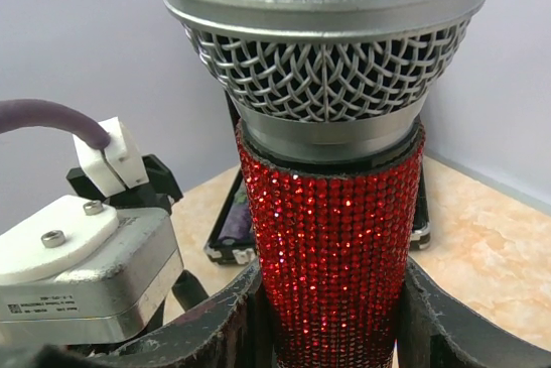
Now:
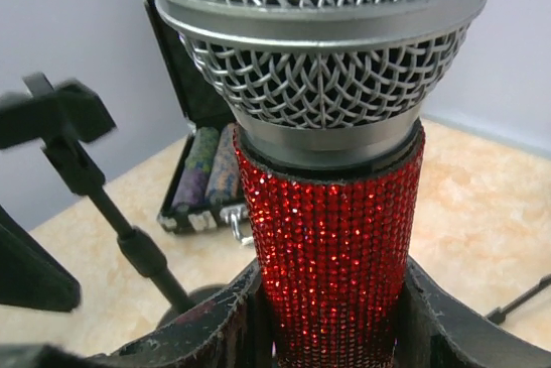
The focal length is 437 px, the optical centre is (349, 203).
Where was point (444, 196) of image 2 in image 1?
[476, 259]
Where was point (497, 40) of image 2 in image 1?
[543, 112]
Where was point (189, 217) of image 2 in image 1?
[234, 251]
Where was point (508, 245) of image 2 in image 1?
[534, 319]
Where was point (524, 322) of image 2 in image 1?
out of view
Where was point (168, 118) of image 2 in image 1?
[223, 146]
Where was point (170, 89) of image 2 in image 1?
[228, 120]
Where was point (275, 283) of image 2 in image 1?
on the gripper
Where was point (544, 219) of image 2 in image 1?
out of view
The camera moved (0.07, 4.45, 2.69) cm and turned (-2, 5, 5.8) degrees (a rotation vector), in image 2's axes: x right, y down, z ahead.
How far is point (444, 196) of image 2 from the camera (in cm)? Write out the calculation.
Match in image 1: (476, 259)
Lens distortion: small
Corrected for the turn = (476, 259) rotated by (2, -5, -5.8) degrees = (439, 232)
Disparity in y = 232 - 196 = 36 px
Pixels from centre = 232 - 203 = 29 px
Depth = (focal length * move down - pixels from centre * move ahead) / disparity = (437 * 4.45 - 29 * 2.69) / 36 = (1944.65 - 78.01) / 36 = 1866.64 / 36 = 51.9 cm
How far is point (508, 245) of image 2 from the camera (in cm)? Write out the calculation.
Match in image 1: (534, 319)
Lens distortion: small
Corrected for the turn = (534, 319) rotated by (2, -5, -5.8) degrees = (499, 283)
Disparity in y = 283 - 245 = 38 px
Pixels from centre = 283 - 203 = 80 px
Depth = (focal length * move down - pixels from centre * move ahead) / disparity = (437 * 4.45 - 80 * 2.69) / 38 = (1944.65 - 215.2) / 38 = 1729.45 / 38 = 45.5 cm
